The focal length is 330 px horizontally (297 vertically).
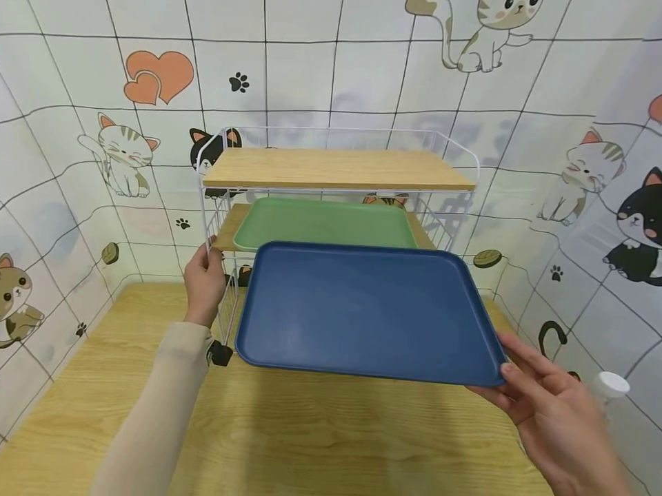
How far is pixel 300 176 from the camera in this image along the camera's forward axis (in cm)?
49.2

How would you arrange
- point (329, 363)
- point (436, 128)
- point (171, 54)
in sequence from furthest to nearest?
point (436, 128), point (171, 54), point (329, 363)

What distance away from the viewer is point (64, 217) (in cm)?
56.5

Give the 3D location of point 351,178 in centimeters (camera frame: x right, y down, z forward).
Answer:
(2.9, -11.5, 49.3)

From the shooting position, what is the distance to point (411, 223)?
63.7cm

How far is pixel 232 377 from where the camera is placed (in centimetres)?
63.2

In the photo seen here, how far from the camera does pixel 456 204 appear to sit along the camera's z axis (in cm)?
77.2

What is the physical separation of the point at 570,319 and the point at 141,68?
884 millimetres

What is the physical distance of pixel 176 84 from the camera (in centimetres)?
53.3

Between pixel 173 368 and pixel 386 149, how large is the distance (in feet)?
1.817

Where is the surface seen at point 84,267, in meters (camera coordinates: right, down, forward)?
(-0.525, 0.046, 0.638)

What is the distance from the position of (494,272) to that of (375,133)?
506mm

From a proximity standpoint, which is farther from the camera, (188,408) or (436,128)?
(436,128)

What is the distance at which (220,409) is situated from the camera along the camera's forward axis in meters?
0.577

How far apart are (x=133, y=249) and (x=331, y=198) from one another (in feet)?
1.701

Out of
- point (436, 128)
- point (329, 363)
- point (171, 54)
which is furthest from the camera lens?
point (436, 128)

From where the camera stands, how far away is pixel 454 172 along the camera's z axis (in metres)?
0.545

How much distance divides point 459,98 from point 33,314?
868 mm

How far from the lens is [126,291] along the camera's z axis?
79.7 centimetres

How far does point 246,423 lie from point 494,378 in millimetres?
418

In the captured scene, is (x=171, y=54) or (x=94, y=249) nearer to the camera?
(x=171, y=54)

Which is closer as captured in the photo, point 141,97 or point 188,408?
point 188,408

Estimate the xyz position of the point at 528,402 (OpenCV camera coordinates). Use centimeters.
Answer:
(19.5, 17.2, 35.6)
